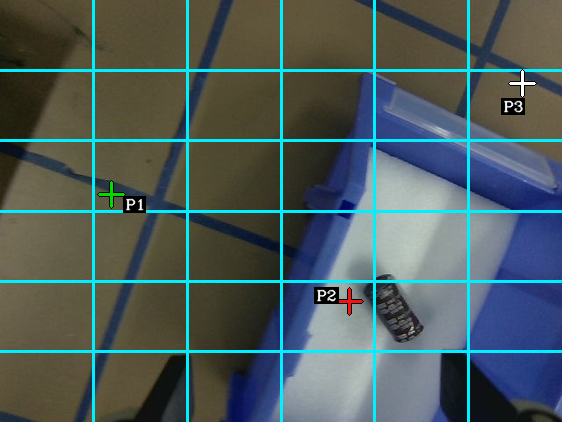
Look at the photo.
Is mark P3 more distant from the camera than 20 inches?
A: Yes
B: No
B
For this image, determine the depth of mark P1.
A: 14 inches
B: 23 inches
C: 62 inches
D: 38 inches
A
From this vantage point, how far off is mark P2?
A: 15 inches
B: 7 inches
A
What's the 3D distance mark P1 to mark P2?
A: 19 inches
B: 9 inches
B
